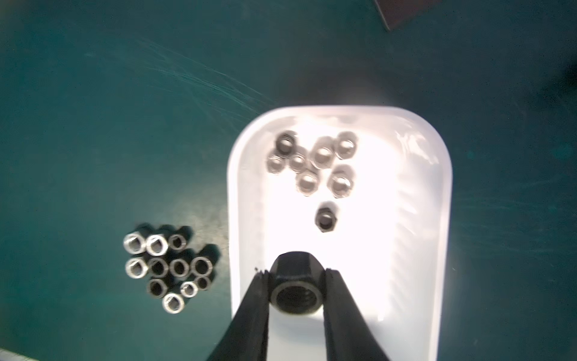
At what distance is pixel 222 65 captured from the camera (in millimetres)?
205

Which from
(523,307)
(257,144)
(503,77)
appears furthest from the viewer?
(523,307)

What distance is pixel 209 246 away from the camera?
227 mm

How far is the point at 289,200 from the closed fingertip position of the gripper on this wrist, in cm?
12.0

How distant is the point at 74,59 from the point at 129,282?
0.772 ft

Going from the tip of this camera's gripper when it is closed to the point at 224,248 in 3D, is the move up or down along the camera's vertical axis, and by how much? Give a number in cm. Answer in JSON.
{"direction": "down", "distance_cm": 2.5}

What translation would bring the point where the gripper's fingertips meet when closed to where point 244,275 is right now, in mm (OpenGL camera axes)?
(-37, -28, -77)

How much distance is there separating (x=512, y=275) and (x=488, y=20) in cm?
23.9

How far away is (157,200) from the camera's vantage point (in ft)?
0.737

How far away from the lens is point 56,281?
0.241 meters

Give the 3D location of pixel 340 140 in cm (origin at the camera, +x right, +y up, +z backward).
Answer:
(5.3, 3.3, -20.0)

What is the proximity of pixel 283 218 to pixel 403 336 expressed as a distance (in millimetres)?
167

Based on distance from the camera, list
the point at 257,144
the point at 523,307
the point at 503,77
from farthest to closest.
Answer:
the point at 523,307 > the point at 503,77 > the point at 257,144

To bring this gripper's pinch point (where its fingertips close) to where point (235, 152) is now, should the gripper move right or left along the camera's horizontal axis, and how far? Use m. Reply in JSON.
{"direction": "left", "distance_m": 0.039}

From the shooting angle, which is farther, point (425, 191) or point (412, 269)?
point (412, 269)

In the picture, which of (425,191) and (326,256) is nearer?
(425,191)

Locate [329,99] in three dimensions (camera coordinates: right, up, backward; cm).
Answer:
(4.2, 7.1, -20.3)

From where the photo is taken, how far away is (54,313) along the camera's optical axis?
0.807 ft

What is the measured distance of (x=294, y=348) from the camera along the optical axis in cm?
20.7

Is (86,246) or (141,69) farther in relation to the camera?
(86,246)

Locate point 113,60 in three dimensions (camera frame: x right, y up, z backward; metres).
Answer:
(-0.181, 0.112, -0.210)

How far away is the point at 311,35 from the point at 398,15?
82 mm

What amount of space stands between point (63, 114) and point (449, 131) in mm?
405

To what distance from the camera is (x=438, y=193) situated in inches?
6.47

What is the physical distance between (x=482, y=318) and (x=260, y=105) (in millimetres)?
320

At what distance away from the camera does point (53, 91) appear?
0.711 feet

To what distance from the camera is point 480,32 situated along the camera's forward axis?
0.620ft
